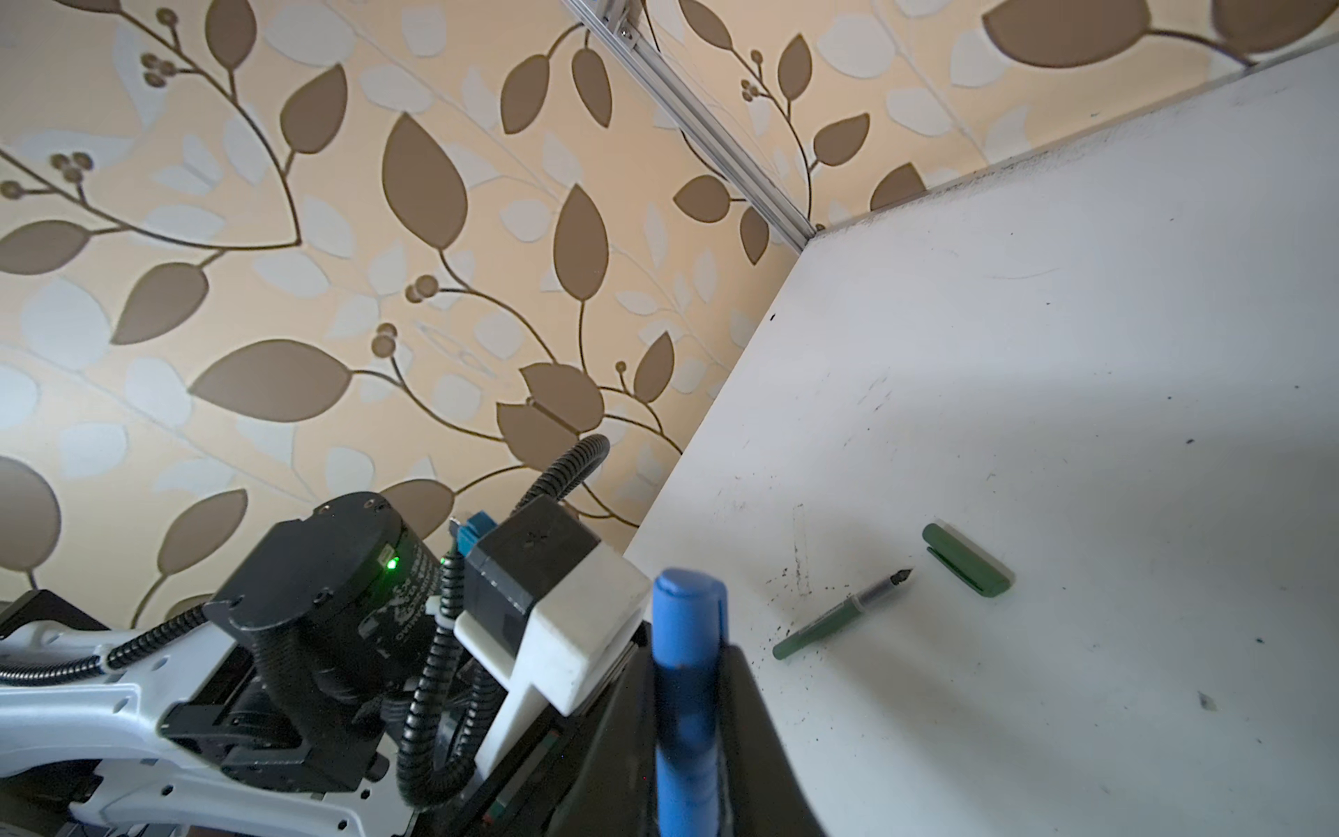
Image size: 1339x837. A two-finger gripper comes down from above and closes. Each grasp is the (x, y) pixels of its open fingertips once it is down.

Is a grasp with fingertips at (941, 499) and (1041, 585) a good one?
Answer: No

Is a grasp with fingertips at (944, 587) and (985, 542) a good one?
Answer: Yes

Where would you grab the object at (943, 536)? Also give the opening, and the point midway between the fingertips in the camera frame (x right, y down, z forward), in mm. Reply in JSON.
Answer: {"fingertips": [[930, 602], [992, 520]], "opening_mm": 61, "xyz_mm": [172, 91, 293]}

